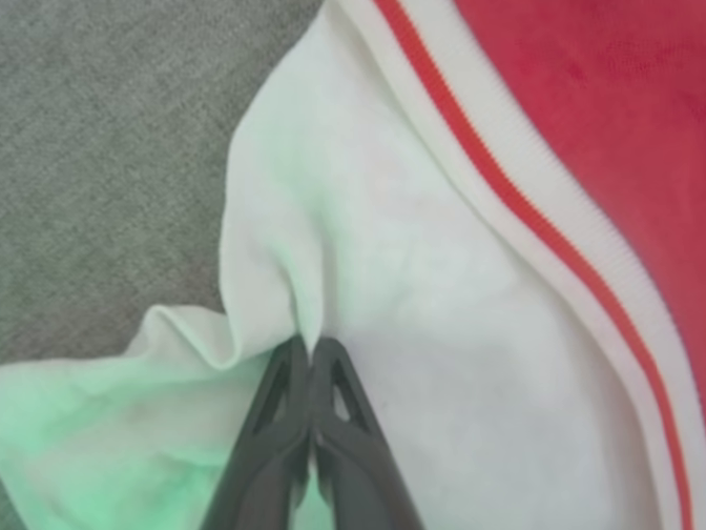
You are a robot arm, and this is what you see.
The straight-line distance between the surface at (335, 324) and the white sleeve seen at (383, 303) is 1 centimeter.
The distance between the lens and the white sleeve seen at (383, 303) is 11 centimeters.
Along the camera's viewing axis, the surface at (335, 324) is 11 centimeters out.
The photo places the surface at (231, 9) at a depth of 12 centimeters.
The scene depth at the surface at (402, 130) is 11 centimeters.
